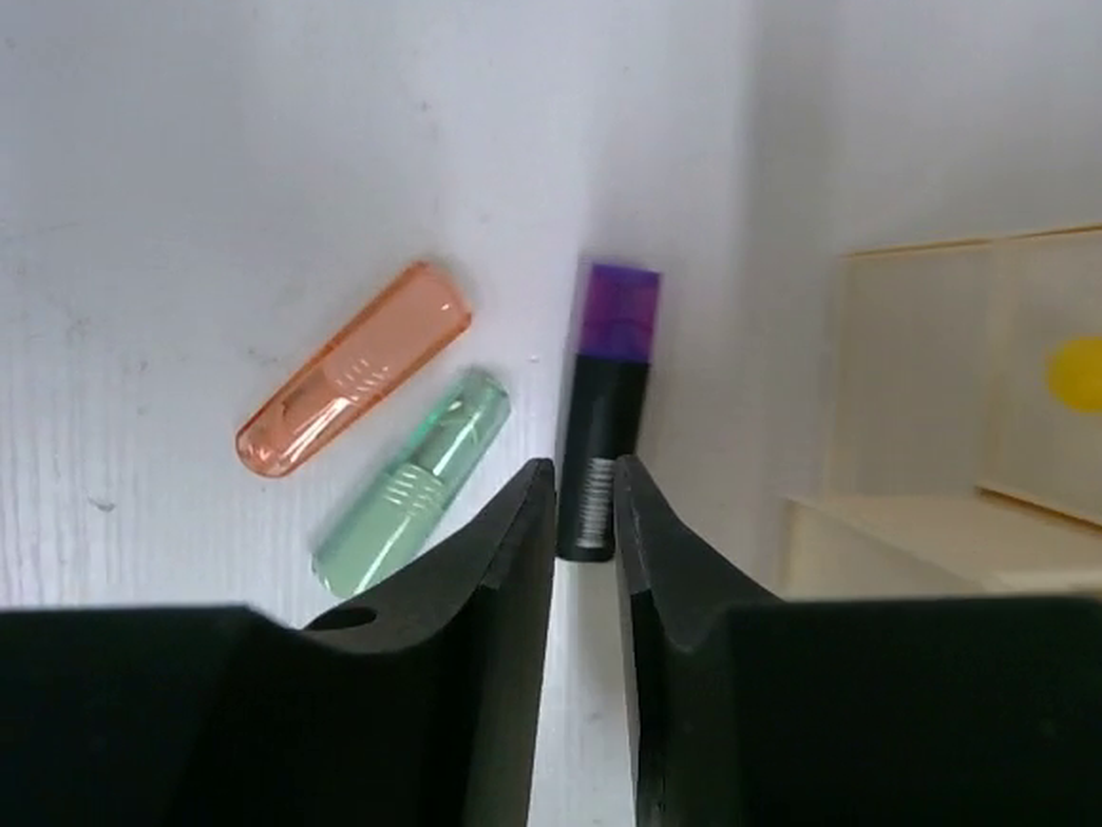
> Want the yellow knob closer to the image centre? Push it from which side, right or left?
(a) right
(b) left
(a)
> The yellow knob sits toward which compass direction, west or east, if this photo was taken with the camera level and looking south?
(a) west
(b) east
(a)
